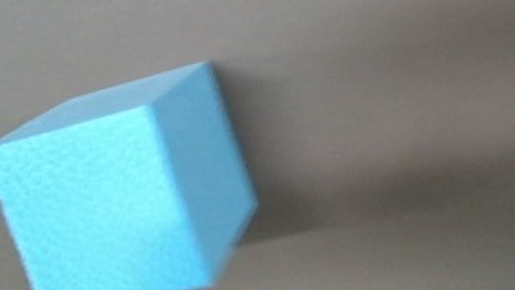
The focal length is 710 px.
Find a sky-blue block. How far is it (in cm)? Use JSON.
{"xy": [121, 188], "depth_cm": 21.6}
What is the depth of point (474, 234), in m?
0.27
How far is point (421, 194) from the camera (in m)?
0.27
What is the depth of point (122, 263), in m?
0.22
